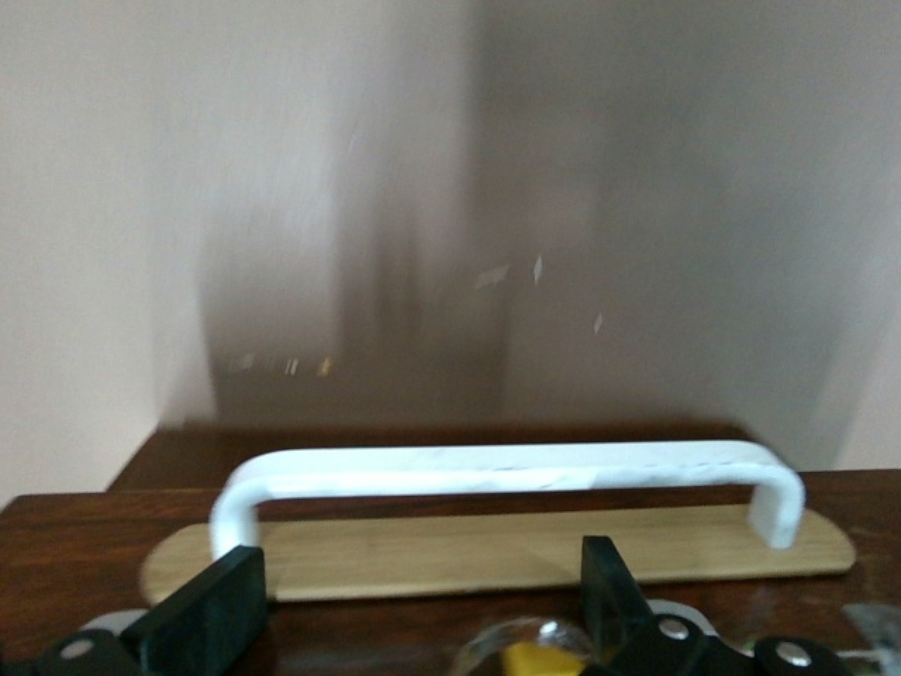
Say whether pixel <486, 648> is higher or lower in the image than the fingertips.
Lower.
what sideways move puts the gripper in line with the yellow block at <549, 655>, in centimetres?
Right by 3.5 cm.
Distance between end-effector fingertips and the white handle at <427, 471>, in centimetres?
3.6 cm.
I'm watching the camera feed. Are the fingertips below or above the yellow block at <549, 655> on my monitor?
Above.
